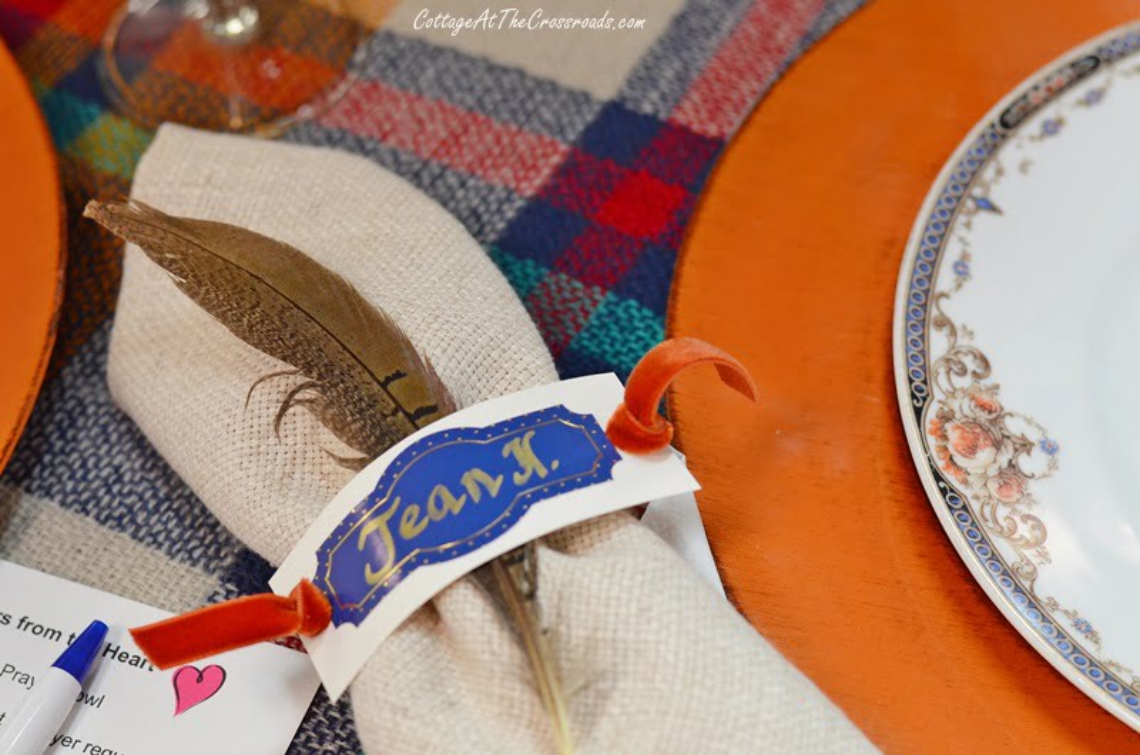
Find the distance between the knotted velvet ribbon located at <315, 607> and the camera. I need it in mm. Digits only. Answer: 407
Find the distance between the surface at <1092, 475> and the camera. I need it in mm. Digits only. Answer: 446
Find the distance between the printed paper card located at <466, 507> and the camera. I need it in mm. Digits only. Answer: 398
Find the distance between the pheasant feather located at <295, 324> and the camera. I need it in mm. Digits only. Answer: 428
